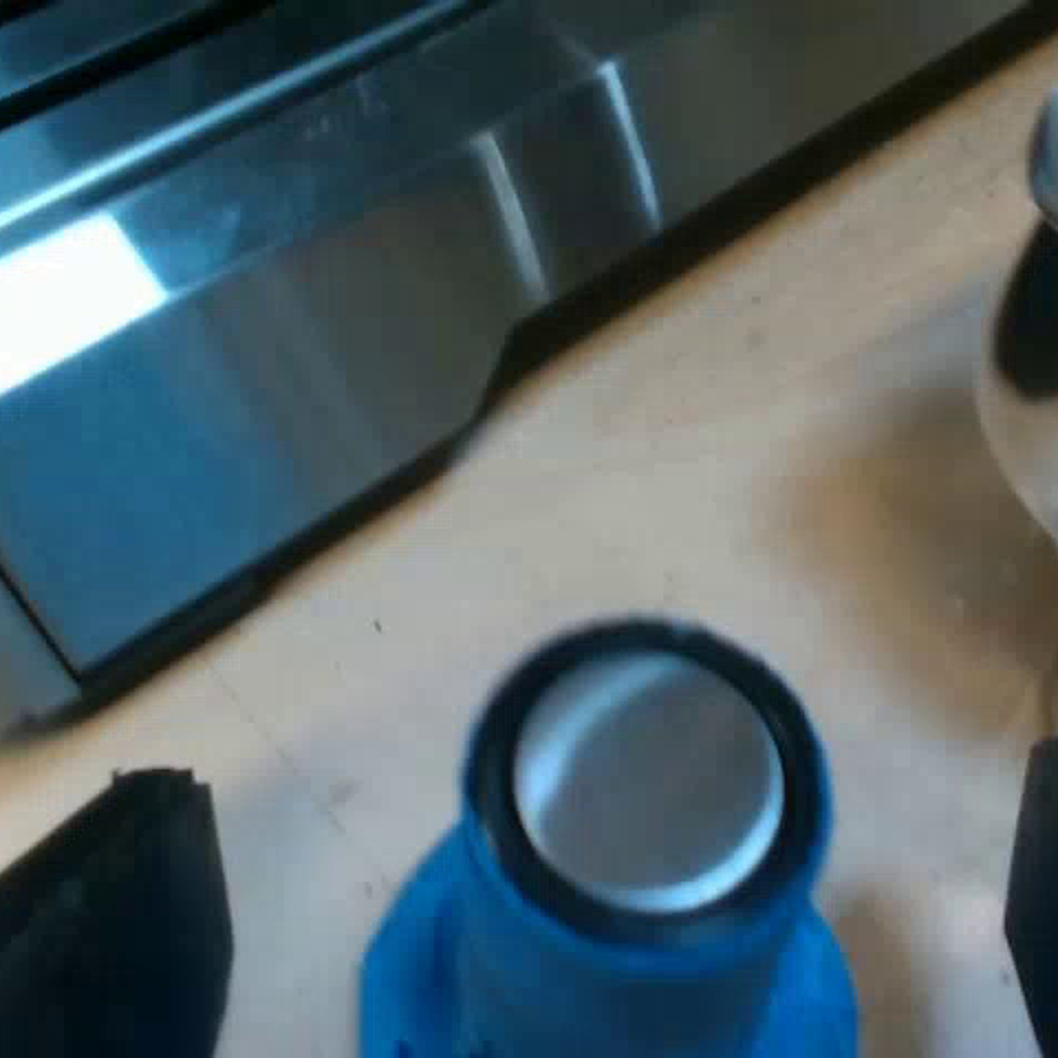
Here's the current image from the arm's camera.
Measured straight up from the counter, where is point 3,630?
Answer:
0.030 m.
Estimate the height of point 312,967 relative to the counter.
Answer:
0.000 m.
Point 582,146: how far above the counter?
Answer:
0.044 m.
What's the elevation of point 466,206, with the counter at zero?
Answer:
0.045 m.
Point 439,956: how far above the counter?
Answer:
0.018 m.
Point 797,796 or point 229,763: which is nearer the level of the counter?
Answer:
Point 229,763.
